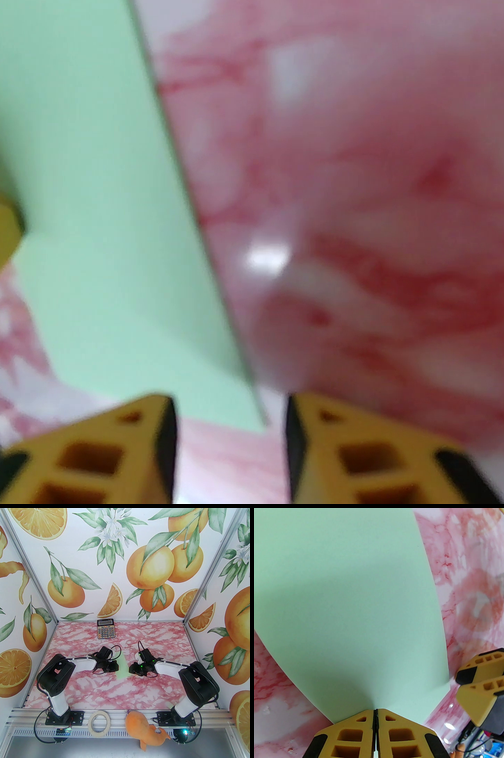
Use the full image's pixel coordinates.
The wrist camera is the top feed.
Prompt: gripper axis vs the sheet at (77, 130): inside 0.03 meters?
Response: no

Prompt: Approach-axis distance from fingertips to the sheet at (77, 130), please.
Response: 0.047 meters

